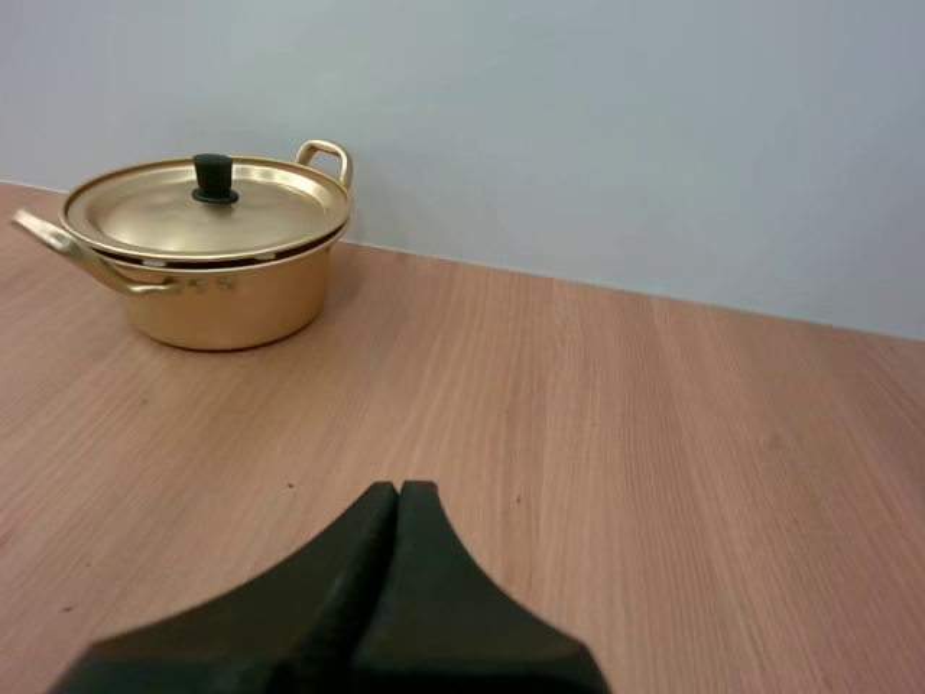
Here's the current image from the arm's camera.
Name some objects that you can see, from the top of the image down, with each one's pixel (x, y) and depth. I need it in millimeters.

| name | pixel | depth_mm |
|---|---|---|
| gold pot lid | [201, 207] | 340 |
| gold metal pot | [203, 252] | 298 |

